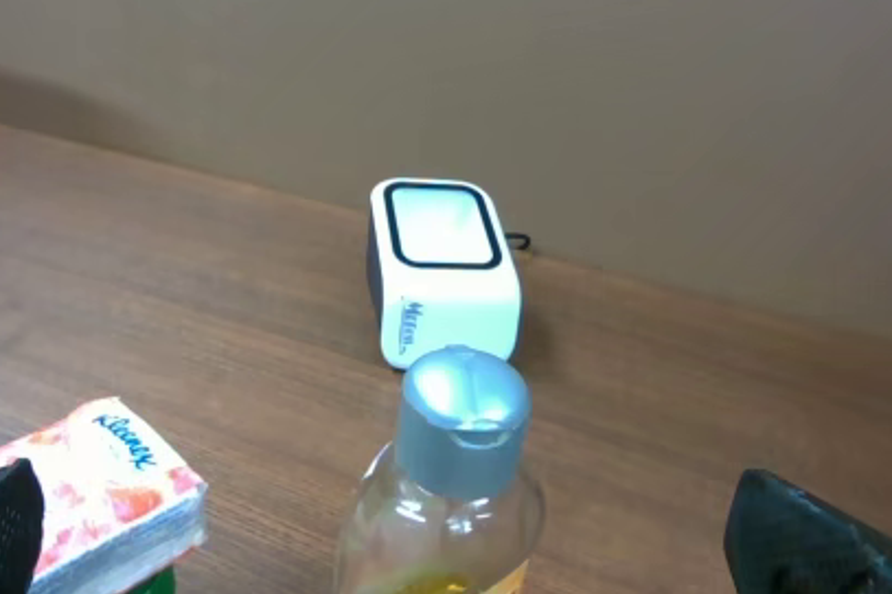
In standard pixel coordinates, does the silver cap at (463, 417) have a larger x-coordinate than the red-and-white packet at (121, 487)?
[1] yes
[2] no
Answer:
1
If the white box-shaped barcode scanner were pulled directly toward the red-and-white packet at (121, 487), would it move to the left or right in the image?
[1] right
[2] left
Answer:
2
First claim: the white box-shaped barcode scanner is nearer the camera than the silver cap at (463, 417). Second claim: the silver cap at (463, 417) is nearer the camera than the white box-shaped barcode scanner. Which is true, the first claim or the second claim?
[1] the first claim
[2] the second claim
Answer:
2
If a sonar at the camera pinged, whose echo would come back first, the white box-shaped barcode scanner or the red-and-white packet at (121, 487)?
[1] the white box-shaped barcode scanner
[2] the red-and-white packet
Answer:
2
